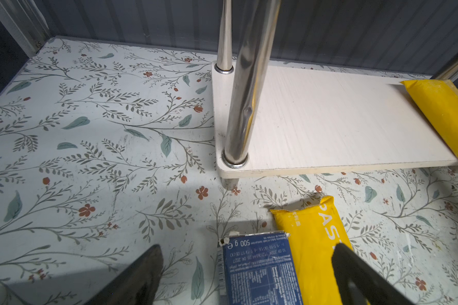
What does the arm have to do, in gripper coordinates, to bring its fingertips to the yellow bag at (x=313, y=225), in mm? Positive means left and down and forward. (-78, 75, 85)
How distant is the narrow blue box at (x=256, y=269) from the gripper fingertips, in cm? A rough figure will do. 9
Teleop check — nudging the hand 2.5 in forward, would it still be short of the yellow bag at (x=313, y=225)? yes
